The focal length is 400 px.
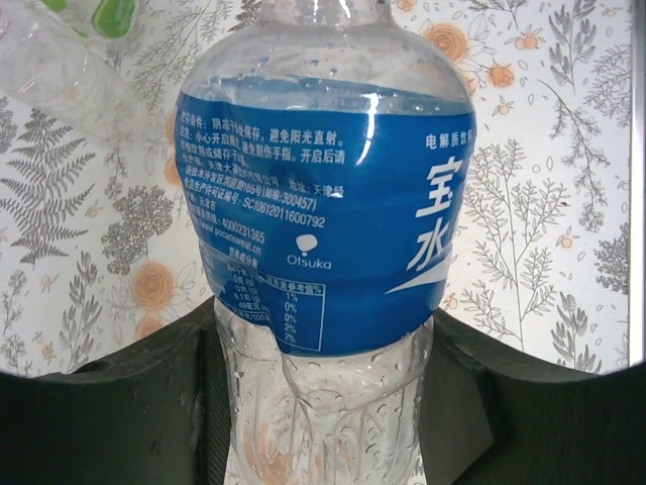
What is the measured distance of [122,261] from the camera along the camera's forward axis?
0.349 metres

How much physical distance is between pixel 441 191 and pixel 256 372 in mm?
58

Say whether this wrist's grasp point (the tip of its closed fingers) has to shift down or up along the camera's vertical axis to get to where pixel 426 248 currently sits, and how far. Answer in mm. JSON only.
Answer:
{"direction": "up", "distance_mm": 18}

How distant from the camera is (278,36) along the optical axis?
66 mm

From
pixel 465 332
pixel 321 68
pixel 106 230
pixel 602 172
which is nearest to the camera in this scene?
pixel 321 68

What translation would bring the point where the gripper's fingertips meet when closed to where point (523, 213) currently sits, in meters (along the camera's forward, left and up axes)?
(0.161, -0.160, 0.042)

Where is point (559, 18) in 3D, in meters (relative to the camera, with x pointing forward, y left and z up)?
(0.328, -0.202, 0.188)

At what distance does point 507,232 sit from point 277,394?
0.897 feet

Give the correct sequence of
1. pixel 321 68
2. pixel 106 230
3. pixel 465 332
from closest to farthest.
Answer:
pixel 321 68 < pixel 465 332 < pixel 106 230

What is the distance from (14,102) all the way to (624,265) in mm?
563

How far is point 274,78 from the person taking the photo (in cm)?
6.2

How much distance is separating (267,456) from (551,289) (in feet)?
0.911

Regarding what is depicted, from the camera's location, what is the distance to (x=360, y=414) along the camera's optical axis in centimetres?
8.7

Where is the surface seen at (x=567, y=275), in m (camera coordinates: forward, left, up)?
(0.300, -0.191, -0.025)

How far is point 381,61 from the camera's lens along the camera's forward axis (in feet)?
0.204

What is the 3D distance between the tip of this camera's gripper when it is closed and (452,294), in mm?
192

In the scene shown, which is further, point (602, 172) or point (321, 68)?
point (602, 172)

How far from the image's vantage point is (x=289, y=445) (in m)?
0.096

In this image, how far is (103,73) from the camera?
0.308 m

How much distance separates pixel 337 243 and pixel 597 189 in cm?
32.6

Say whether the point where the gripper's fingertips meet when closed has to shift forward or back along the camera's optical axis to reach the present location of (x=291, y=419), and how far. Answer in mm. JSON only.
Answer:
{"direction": "back", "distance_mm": 57}

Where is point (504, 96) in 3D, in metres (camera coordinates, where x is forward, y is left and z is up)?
(0.325, -0.153, 0.122)

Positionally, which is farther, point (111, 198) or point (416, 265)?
point (111, 198)

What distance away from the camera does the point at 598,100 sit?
31.5cm

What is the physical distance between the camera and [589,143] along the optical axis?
31.2 centimetres

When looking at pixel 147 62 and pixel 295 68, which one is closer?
pixel 295 68
